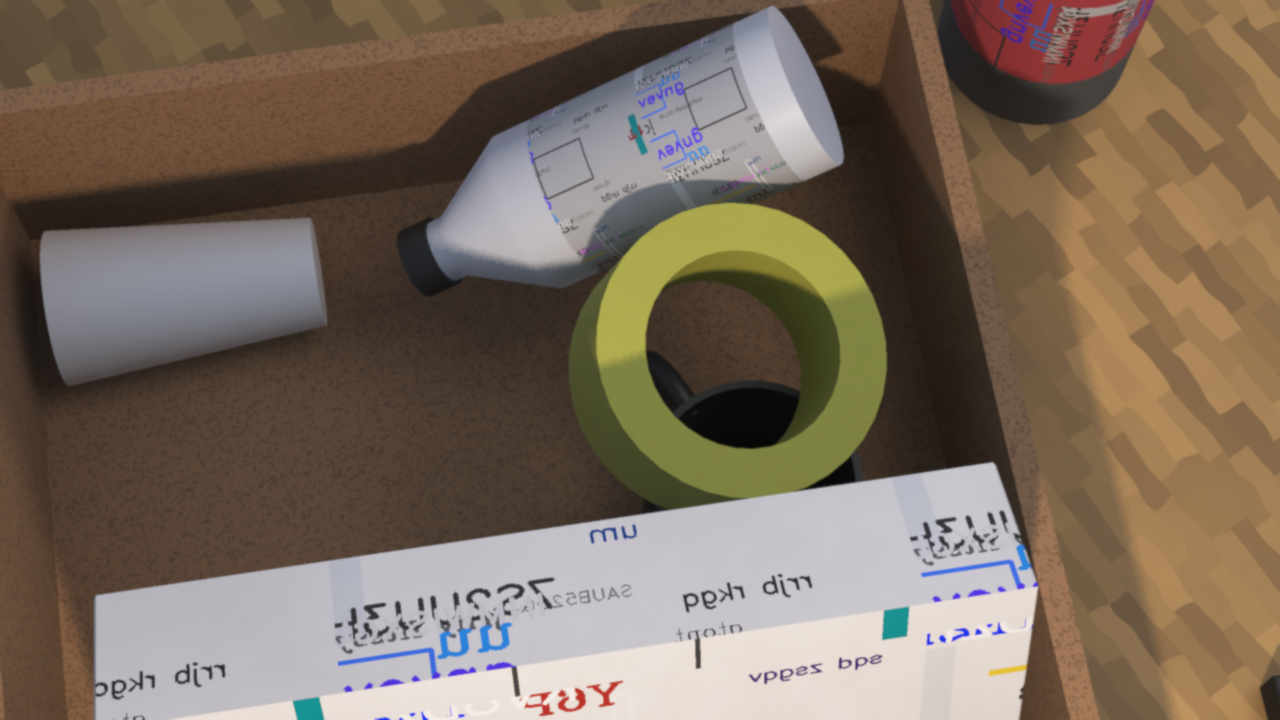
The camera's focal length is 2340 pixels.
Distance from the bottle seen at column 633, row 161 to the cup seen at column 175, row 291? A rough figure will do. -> ~21 cm.
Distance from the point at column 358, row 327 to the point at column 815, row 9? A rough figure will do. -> ~24 cm.
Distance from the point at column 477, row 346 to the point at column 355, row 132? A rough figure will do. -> ~11 cm.
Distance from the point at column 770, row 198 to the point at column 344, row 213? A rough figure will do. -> ~19 cm.
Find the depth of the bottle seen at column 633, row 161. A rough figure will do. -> ~90 cm.
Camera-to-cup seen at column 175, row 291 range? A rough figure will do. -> ~96 cm.
